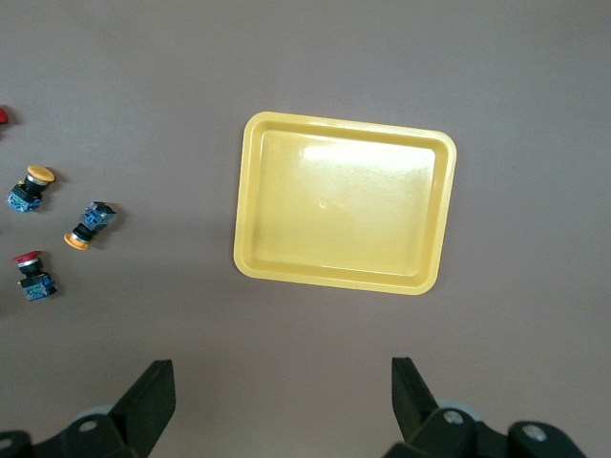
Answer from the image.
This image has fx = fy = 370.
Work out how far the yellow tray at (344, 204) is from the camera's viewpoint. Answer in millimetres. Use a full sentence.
The distance from the camera to the yellow tray at (344, 204) is 610 mm.

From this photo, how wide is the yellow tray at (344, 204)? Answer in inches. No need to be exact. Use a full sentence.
The breadth of the yellow tray at (344, 204) is about 13 in.

